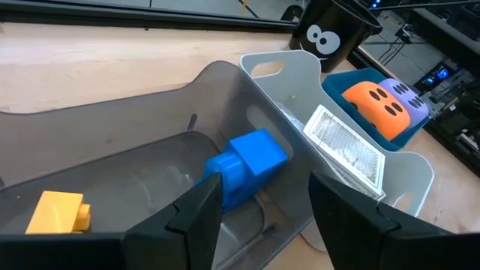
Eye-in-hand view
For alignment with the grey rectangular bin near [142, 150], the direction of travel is left.
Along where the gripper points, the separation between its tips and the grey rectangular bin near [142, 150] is 10.6cm.
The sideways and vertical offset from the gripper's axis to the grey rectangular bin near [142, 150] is 10.0cm left and 3.0cm down.
